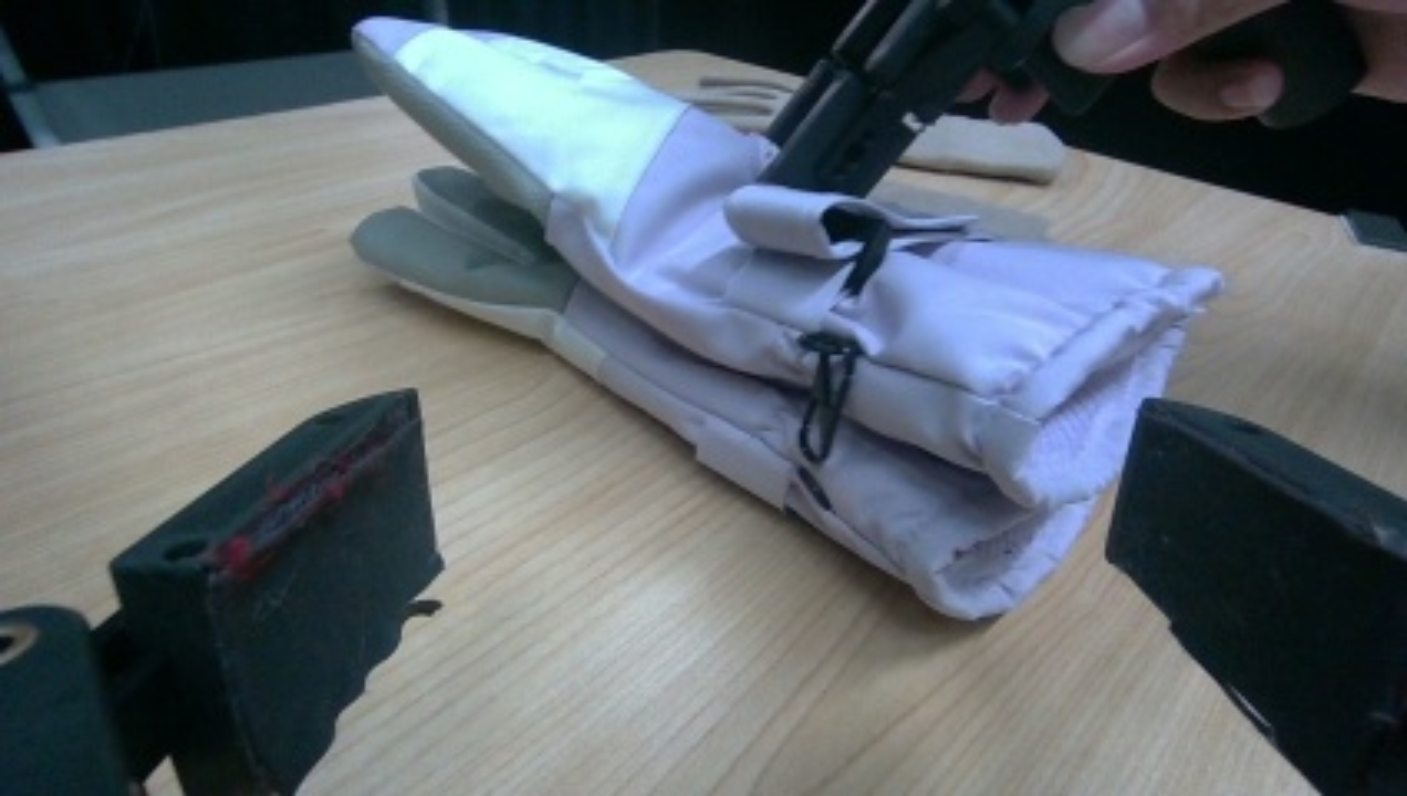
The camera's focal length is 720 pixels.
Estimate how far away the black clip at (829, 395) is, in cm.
15.7
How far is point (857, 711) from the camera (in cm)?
13.7
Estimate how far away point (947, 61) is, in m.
0.154
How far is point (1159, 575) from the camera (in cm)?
8.5
